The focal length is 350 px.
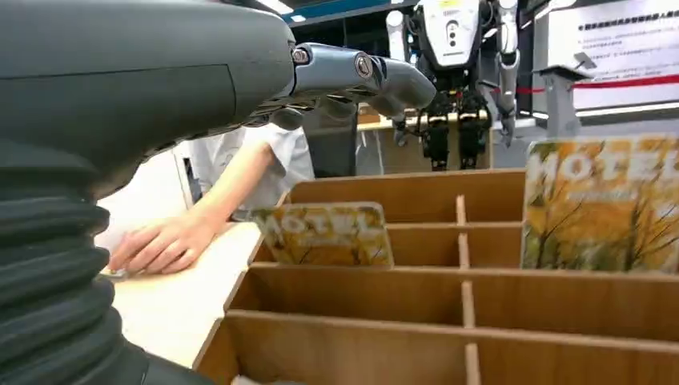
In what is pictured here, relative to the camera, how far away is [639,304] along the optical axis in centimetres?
11.4

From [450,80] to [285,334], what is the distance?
6.587 ft

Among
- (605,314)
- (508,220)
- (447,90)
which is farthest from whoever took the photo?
(447,90)

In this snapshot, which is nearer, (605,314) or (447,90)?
(605,314)

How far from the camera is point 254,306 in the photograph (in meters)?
0.161

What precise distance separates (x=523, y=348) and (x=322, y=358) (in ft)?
0.234

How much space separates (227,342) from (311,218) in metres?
0.066

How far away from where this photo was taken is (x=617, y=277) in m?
0.114

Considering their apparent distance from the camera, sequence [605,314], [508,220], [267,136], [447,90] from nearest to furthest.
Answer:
1. [605,314]
2. [508,220]
3. [267,136]
4. [447,90]

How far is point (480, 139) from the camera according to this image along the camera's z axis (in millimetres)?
1990

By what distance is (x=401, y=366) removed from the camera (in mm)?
123

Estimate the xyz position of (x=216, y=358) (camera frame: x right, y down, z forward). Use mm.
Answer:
(-52, 63, 136)

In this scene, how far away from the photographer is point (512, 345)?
0.108 m

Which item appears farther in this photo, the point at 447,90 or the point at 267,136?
the point at 447,90

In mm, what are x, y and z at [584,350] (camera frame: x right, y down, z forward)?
(71, 45, 102)

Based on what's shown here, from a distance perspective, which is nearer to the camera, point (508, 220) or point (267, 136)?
point (508, 220)

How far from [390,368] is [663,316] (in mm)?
92

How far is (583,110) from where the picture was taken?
386.0 cm

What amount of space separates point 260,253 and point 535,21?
4859 millimetres

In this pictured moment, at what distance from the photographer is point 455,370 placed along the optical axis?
4.59 inches

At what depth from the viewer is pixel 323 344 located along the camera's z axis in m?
0.130

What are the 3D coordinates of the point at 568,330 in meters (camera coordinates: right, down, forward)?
(0.080, 0.047, 0.124)

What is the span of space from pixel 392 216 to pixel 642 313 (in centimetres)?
10.6
